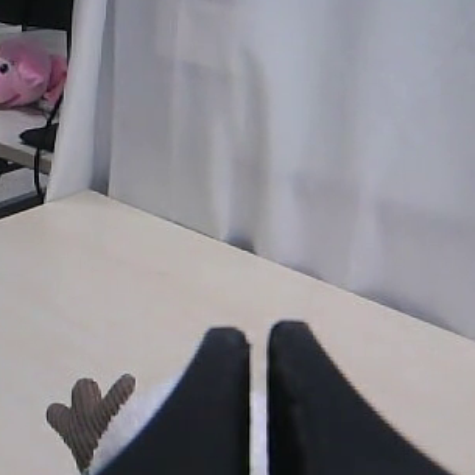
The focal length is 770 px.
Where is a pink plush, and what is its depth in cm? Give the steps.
Position in the image: (22, 75)
Endpoints: (11, 106), (39, 45)
Apparent size = √((39 − 11)² + (106 − 45)²) = 67 px
True size ≈ 11.2 cm
Distance from the camera = focal length × true size / apparent size = 770 × 11.2 / 67 = 128.7 cm
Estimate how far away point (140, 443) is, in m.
0.082
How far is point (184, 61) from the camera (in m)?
0.886
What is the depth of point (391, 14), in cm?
74.8
